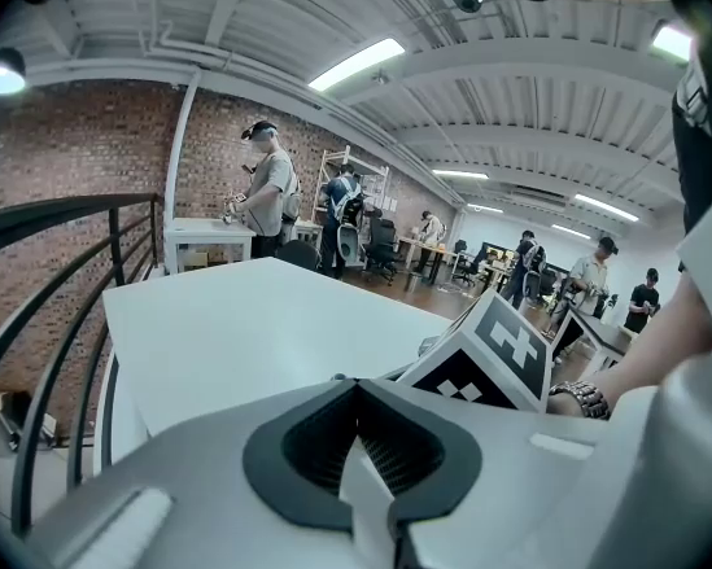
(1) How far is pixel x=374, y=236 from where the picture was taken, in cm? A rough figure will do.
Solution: 330 cm
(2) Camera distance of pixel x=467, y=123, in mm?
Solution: 2448 mm
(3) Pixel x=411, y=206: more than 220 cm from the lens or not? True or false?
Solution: true
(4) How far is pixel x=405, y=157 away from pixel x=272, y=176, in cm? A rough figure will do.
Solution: 370 cm
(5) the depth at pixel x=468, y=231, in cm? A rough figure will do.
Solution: 500 cm
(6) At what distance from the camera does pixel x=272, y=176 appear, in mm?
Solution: 1252 mm
